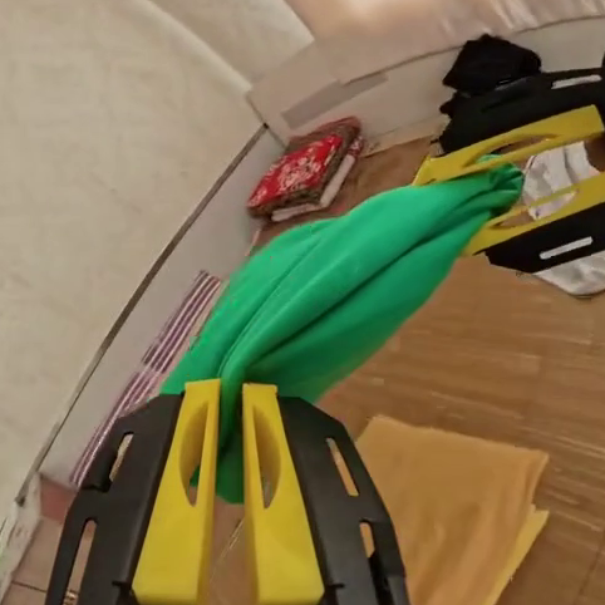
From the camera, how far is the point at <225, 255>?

186.8 cm

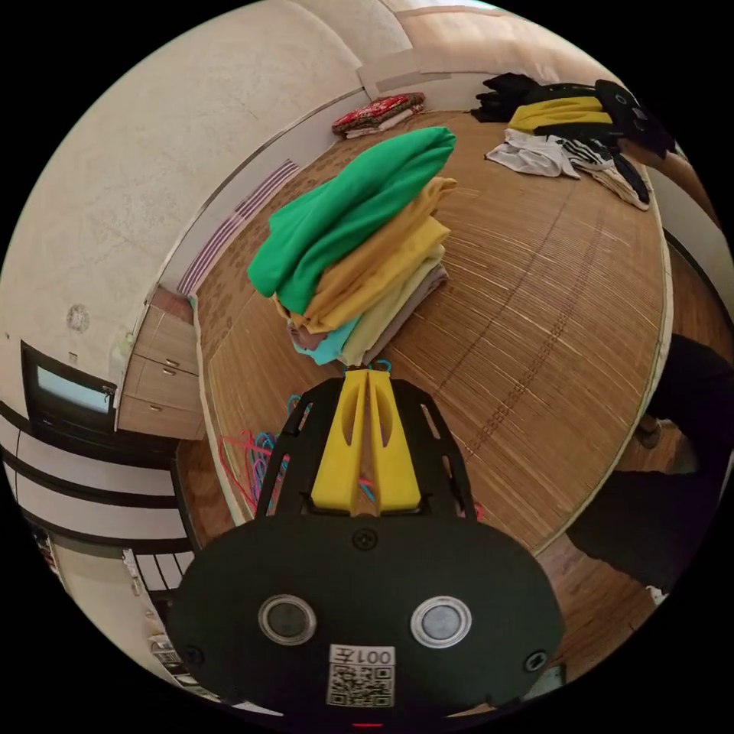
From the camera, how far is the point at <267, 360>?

51.9 cm

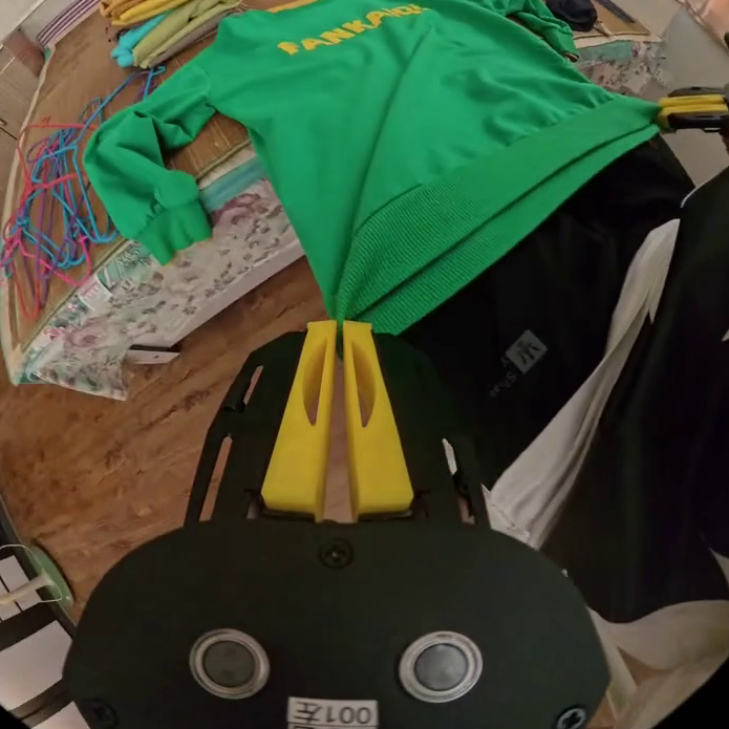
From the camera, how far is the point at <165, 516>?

91.2 cm

